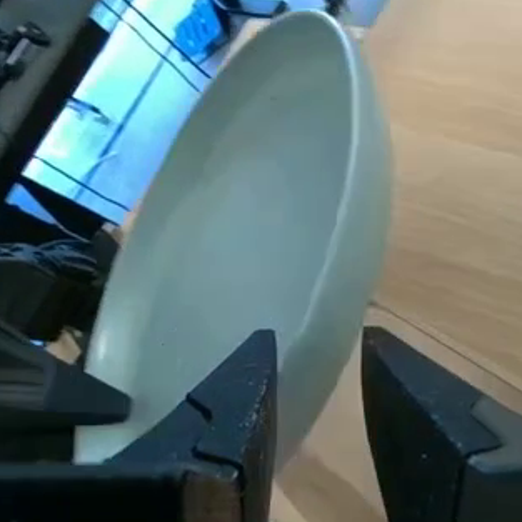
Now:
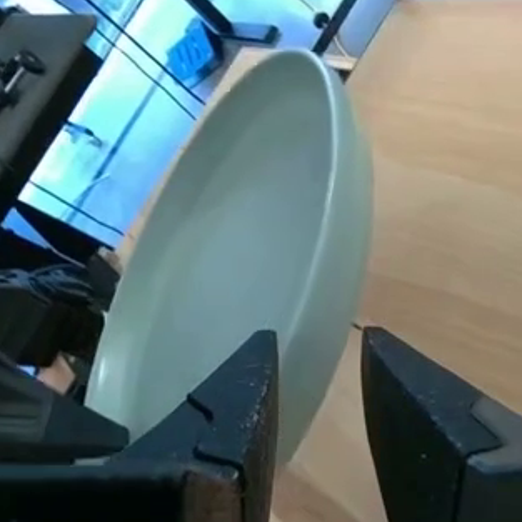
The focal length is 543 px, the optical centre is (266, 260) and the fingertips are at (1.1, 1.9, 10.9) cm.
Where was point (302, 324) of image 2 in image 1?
[319, 305]
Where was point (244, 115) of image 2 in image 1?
[252, 82]
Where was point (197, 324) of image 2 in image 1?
[204, 300]
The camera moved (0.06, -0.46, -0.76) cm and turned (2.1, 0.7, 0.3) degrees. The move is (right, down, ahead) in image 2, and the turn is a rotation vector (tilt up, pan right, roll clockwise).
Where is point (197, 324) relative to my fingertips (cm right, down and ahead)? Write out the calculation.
In image 1: (204, 300)
Lens distortion: small, but the point shifts too little to triangulate reliably
Depth ~ 23.5 cm
Right of the camera = (x - centre x) * depth / focal length = (197 - 266) * 23.5 / 543 = -3.0 cm
Down from the camera = (y - centre y) * depth / focal length = (324 - 260) * 23.5 / 543 = 2.8 cm
From the fingertips = (right, down, depth) - fingertips = (-3.0, 2.8, 23.5) - (1.1, 1.9, 10.9) = (-4.1, 0.9, 12.6) cm
Between the fingers? no
